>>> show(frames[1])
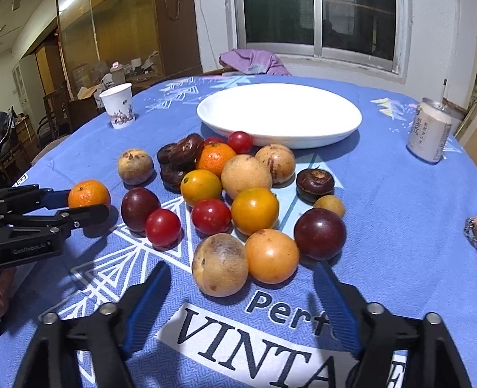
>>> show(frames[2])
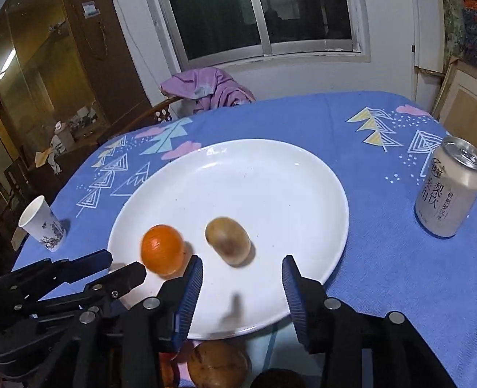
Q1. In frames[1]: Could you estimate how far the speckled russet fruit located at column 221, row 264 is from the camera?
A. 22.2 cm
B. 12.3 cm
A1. B

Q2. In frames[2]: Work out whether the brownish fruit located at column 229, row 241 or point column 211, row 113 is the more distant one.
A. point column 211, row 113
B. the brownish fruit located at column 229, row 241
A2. A

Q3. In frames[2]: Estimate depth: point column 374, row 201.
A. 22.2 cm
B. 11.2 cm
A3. A

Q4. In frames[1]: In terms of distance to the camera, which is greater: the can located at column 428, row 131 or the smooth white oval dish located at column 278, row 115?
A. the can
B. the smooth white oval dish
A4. B

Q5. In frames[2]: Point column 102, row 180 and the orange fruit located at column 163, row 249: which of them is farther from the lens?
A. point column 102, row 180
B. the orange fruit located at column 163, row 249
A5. A

